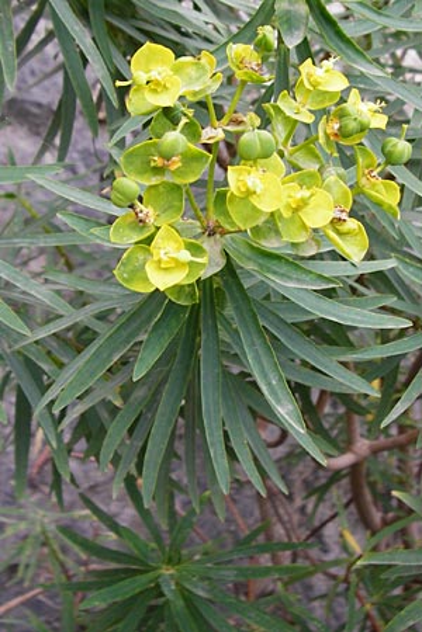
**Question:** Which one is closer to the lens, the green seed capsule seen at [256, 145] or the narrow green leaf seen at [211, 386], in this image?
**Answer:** That's the green seed capsule.

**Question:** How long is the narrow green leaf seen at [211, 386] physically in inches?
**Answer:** It measures roughly 1.8 inches.

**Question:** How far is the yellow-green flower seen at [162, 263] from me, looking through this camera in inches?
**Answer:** Roughly 11.3 inches from the viewpoint.

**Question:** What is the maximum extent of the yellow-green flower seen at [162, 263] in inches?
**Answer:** Roughly 0.7 inches at its longest.

